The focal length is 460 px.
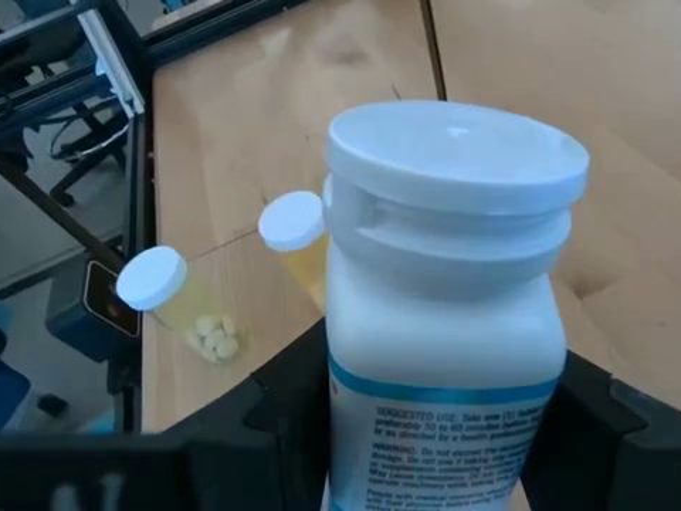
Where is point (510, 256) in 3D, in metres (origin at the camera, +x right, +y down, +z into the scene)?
(0.023, 0.000, 0.061)

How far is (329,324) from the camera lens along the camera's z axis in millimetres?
72

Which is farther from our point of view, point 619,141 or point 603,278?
point 619,141

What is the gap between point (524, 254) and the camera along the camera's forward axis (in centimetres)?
6.2

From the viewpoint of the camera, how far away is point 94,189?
6.930 ft

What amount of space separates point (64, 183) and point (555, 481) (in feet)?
8.014

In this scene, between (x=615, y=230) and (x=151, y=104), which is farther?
(x=151, y=104)

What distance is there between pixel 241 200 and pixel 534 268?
0.330 m

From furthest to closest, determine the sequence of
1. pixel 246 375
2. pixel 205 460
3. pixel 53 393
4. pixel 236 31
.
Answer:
1. pixel 53 393
2. pixel 236 31
3. pixel 246 375
4. pixel 205 460

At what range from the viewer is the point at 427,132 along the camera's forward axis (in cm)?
6.8

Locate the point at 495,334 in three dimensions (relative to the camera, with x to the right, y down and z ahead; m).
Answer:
(0.022, 0.011, 0.063)

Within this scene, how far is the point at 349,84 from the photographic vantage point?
0.429 meters

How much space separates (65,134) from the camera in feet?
7.619

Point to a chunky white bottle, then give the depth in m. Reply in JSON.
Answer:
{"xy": [444, 284], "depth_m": 0.063}

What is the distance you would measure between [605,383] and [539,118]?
0.975ft

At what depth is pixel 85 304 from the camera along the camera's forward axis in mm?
265

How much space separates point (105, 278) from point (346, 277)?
0.265 metres

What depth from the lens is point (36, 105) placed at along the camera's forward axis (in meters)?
0.604
